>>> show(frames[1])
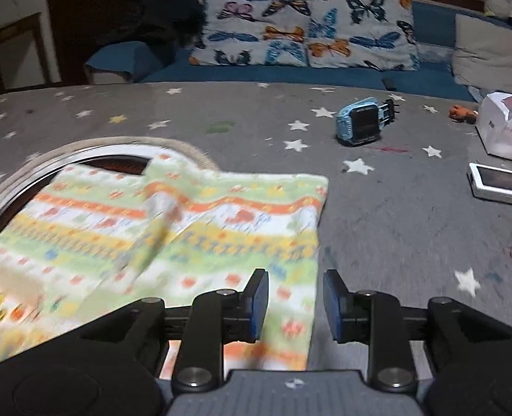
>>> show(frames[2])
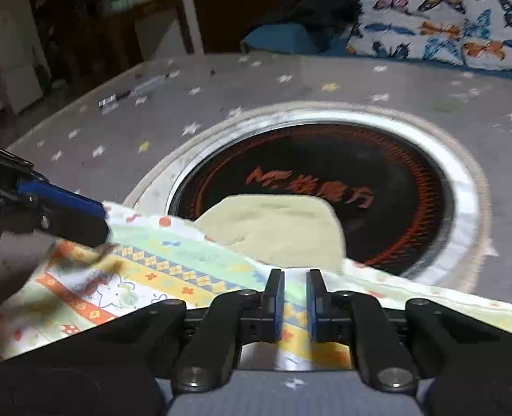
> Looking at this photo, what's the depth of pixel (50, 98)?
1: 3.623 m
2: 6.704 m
1: 3.623 m
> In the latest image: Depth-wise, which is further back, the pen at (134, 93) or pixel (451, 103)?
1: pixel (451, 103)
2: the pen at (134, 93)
2: the pen at (134, 93)
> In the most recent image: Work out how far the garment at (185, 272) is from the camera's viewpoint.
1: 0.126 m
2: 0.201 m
2: 0.201 m
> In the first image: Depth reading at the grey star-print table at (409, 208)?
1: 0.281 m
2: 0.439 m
1: 0.281 m
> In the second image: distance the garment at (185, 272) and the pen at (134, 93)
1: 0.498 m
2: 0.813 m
1: 0.498 m
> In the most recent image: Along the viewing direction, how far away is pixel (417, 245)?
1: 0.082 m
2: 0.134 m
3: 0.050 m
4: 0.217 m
4: 0.217 m
